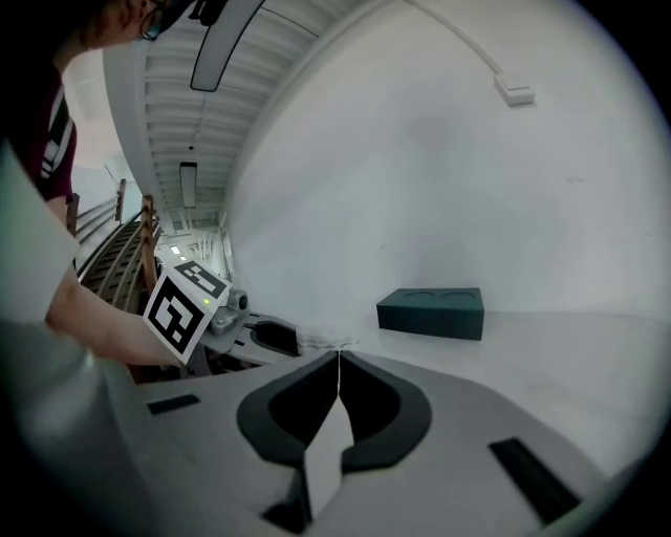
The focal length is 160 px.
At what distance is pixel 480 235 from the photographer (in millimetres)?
313

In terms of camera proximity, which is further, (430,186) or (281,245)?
(281,245)

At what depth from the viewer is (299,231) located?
2.729 feet

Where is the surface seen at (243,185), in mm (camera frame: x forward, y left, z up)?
(1430, 1026, 945)

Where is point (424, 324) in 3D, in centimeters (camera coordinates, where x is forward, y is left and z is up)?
(31.6, -18.7, -11.4)

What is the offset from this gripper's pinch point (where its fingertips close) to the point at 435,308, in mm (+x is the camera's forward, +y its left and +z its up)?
(189, -208, -22)

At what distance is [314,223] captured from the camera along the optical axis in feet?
2.412

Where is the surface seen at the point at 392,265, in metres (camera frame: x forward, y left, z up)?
(0.504, -0.176, 0.023)

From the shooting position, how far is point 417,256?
17.36 inches

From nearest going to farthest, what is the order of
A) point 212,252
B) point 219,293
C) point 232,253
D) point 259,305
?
point 219,293
point 259,305
point 232,253
point 212,252

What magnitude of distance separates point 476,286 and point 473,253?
0.292 feet

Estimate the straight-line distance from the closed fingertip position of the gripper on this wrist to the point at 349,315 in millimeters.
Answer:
593

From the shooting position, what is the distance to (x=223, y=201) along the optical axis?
236.9cm

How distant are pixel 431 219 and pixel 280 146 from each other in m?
1.033

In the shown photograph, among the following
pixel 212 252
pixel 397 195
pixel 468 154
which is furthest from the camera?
pixel 212 252

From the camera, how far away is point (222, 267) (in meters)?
3.061

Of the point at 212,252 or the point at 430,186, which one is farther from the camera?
the point at 212,252

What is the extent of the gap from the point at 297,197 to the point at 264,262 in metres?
0.701

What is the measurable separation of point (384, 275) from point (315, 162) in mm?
607

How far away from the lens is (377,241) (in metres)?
0.523

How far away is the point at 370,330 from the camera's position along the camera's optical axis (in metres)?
0.448

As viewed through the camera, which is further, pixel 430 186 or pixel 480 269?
pixel 430 186

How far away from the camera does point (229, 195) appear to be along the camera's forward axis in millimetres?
2005

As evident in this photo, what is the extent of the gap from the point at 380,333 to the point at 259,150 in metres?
1.581

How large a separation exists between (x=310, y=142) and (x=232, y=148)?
1706 mm

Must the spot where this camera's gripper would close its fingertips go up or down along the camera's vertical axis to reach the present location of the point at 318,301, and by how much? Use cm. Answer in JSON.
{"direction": "down", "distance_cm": 10.0}

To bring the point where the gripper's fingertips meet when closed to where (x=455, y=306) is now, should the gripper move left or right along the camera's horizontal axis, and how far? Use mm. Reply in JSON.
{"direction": "right", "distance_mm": 245}
